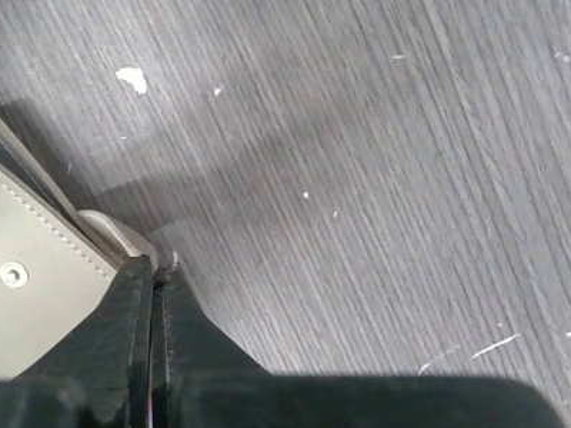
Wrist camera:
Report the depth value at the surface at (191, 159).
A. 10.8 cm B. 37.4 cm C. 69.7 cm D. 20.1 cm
D.
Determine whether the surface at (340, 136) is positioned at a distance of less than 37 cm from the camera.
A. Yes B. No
A.
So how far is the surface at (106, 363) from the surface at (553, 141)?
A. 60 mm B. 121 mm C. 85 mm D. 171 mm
D.
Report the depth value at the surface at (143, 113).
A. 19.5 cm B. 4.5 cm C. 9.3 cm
A.
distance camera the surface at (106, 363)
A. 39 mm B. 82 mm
B.
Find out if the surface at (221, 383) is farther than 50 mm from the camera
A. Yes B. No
B.
